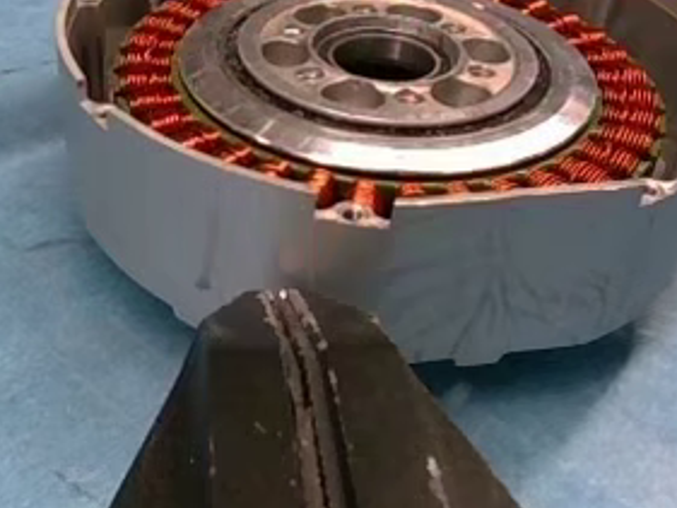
### Could you estimate how far the spot at pixel [528, 444] is from the camera? [inches] Roughly is fine.
It's roughly 5 inches from the lens.

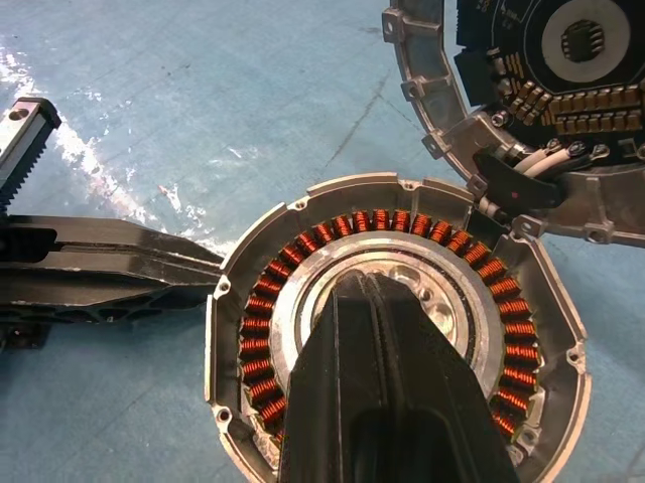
### Could you estimate how far the spot at pixel [590, 90] is from the camera? [inches] Roughly is fine.
It's roughly 3 inches from the lens.

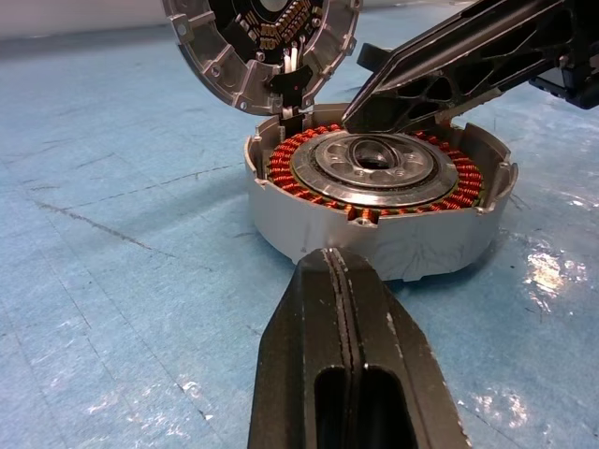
### Could you estimate how far the spot at pixel [447, 170] is from the camera? [inches] Roughly is fine.
It's roughly 5 inches from the lens.

